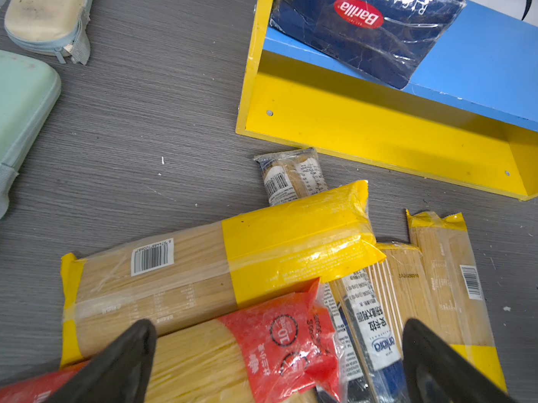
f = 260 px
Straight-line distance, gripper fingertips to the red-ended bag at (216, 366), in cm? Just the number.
12.3

